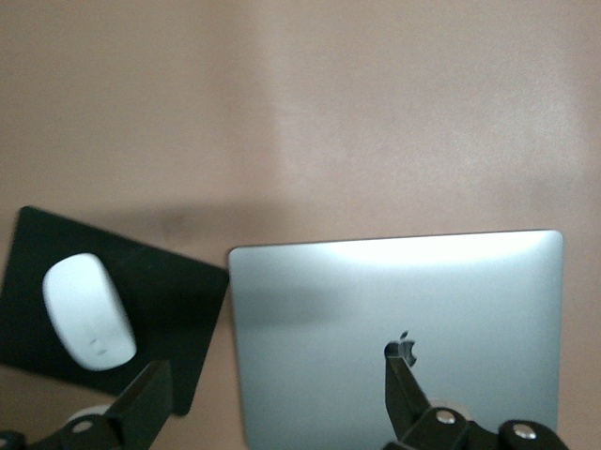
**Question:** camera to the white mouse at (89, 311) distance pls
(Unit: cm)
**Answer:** 32.6

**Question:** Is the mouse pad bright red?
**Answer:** No, it's black.

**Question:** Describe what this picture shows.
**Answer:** A closed silver laptop and a white mouse on a black mouse pad sit on a tan surface, with black gripper parts visible along the bottom edge.

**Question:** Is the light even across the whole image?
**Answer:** No, brighter at upper right, darker at lower left.

